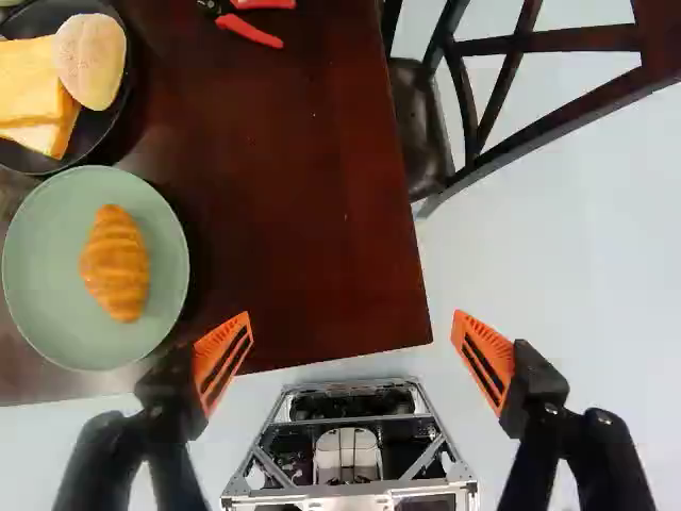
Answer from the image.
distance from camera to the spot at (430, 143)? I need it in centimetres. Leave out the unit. 63.1
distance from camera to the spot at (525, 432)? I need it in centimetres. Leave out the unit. 9.5
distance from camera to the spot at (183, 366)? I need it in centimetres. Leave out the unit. 11.7
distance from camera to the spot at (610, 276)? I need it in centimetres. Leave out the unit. 102.6
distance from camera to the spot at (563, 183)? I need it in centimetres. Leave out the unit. 102.0
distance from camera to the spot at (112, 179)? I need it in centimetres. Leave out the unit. 30.2
